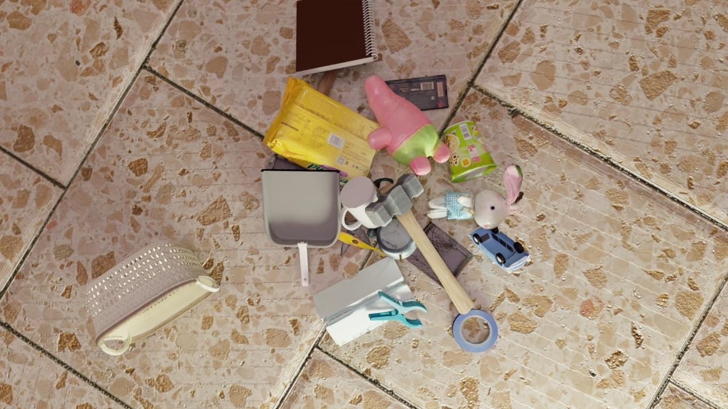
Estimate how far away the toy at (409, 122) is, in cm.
106.7
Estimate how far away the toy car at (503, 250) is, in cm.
106.2
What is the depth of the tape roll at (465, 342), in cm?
110.8
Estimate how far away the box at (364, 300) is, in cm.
111.7
